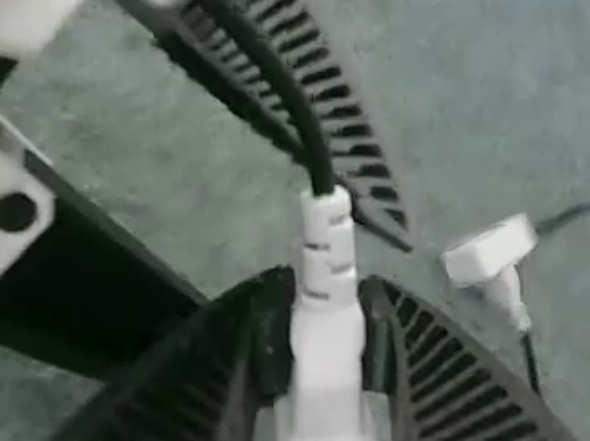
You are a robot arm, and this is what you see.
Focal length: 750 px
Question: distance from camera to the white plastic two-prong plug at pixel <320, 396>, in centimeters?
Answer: Close to 10.6 centimeters.

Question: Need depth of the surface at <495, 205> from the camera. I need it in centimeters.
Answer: Around 42.7 centimeters.

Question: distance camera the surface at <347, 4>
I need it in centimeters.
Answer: Roughly 42.2 centimeters.

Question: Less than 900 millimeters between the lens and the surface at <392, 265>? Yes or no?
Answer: yes

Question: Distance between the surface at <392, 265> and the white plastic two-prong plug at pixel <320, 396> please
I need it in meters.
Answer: Just about 0.281 meters.

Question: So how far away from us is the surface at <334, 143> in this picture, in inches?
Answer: Somewhere near 5.0 inches.

